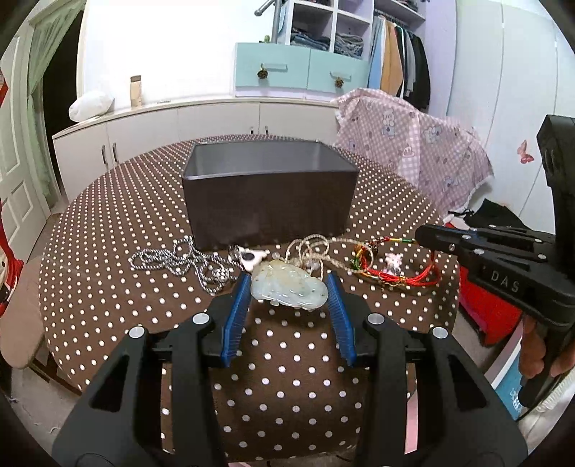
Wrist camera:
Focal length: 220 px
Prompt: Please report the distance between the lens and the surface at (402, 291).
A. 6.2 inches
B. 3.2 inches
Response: A. 6.2 inches

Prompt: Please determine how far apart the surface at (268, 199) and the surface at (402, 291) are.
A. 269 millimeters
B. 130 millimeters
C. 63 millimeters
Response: B. 130 millimeters

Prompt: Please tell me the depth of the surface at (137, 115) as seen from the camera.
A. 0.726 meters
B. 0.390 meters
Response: A. 0.726 meters

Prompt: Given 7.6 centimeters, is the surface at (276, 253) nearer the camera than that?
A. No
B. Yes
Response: A. No

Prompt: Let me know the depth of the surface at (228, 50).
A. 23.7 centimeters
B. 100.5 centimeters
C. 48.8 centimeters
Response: B. 100.5 centimeters

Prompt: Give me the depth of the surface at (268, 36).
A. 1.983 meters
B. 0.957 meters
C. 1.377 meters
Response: B. 0.957 meters

